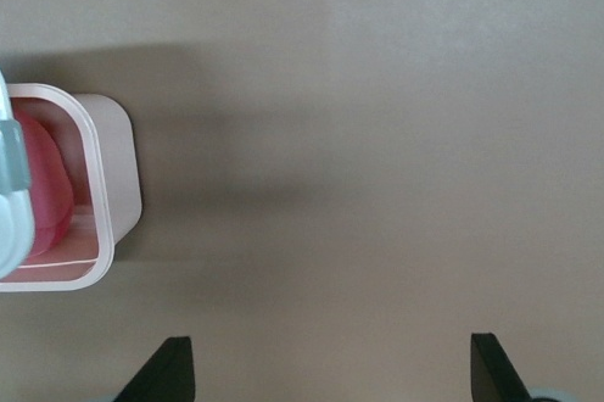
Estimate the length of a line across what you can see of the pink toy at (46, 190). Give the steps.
Actual span ≈ 15.2 cm
Endpoints: (41, 125), (52, 246)
Span in pixels = √((52 - 41)² + (246 - 125)²) = 121 px
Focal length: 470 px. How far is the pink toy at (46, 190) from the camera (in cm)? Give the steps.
Distance from the camera = focal length · actual span / span in pixels = 470 · 15.2 / 121 = 59.0 cm
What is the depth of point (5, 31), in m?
0.607
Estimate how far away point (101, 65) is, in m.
0.616
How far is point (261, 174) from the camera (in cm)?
65.2
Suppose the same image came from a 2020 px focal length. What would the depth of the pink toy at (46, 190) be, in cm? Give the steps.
Distance from the camera = focal length · actual span / span in pixels = 2020 · 15.2 / 121 = 253.8 cm
